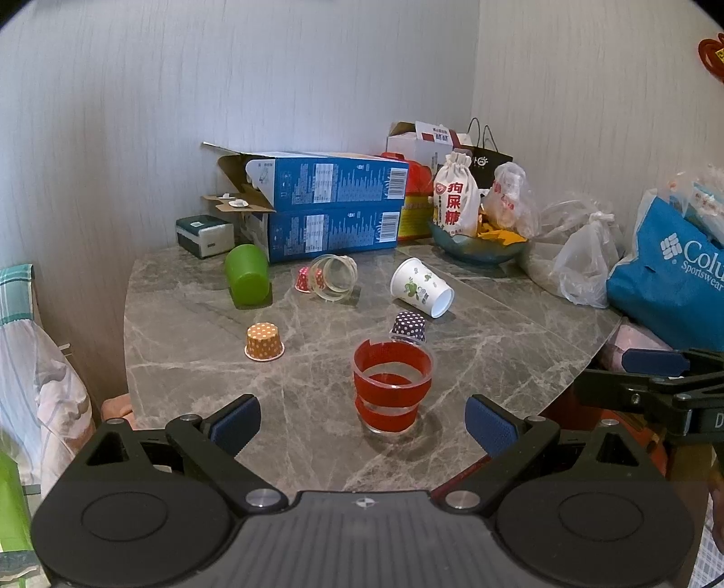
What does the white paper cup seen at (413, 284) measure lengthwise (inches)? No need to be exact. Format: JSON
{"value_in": 4}

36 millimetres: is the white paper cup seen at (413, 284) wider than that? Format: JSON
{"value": true}

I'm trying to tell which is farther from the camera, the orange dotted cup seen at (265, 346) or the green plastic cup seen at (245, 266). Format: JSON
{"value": "green plastic cup"}

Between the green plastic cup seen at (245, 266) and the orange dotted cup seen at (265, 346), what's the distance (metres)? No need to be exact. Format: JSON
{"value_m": 0.15}

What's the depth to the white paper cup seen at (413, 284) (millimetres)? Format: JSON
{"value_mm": 483}

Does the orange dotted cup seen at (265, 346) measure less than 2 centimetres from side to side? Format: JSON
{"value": false}

